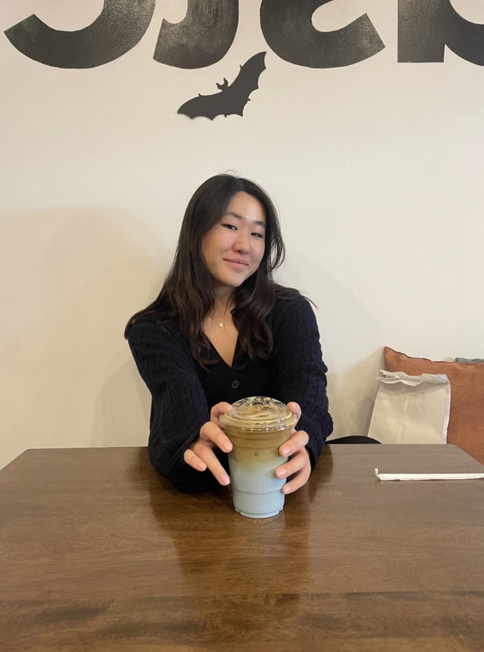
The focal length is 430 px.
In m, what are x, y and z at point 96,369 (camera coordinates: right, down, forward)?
(-0.51, 0.15, 1.51)

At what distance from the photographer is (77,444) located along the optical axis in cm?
155

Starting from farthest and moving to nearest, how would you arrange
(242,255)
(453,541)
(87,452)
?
(242,255)
(87,452)
(453,541)

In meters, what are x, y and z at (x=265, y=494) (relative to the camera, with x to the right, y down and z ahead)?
(0.03, 0.25, 0.63)

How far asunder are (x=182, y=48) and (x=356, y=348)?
1.15 meters

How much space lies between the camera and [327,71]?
4.58 ft

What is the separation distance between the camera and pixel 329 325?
59.7 inches

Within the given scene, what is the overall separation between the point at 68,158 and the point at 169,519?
4.09 ft

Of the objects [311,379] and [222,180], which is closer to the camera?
[311,379]

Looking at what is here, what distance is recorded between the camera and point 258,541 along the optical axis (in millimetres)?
578

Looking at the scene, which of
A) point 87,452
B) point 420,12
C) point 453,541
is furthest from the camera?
point 420,12

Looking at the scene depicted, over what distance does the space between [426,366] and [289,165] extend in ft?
2.65

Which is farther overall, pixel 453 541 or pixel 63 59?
pixel 63 59

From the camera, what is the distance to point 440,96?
1429mm

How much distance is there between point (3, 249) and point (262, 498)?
4.22 feet

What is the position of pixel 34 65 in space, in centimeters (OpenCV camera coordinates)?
(-67, -84, 139)

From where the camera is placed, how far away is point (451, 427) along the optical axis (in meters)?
1.34

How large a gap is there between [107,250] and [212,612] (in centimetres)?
123

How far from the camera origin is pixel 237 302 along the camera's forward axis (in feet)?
4.04

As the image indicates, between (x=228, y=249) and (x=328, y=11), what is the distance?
0.89m

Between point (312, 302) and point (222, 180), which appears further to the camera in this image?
point (312, 302)

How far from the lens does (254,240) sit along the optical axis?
45.6 inches

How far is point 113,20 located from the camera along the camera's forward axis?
1364mm
